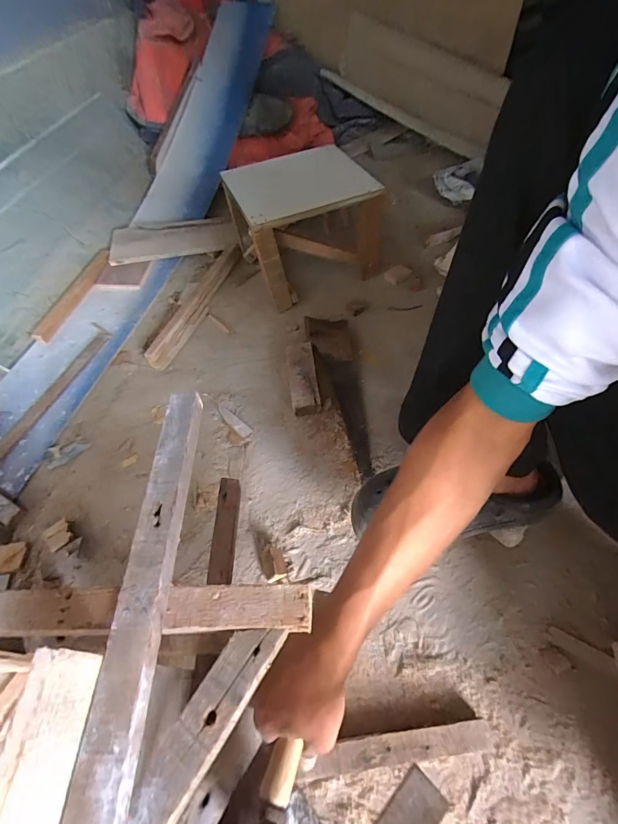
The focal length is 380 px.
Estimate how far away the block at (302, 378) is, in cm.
76.4
